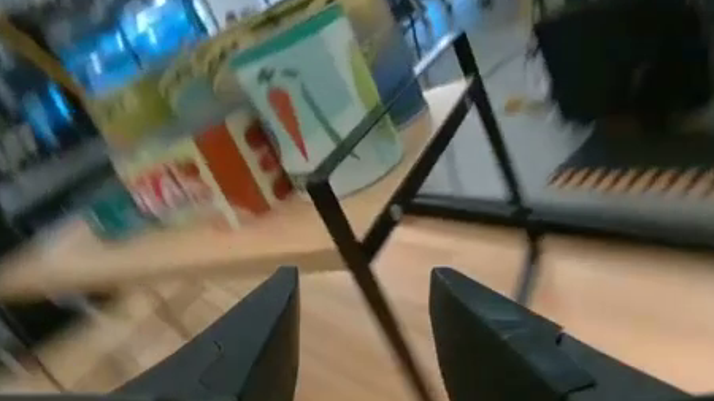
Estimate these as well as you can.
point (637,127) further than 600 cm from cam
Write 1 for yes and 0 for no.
0

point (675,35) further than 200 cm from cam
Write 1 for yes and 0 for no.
1

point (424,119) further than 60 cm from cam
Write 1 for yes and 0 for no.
0

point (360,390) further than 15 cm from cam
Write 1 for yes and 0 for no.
1

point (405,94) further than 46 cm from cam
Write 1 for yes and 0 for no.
0

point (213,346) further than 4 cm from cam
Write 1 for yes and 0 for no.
1

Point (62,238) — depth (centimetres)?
46.0

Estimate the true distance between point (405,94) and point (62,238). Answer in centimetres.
35.4

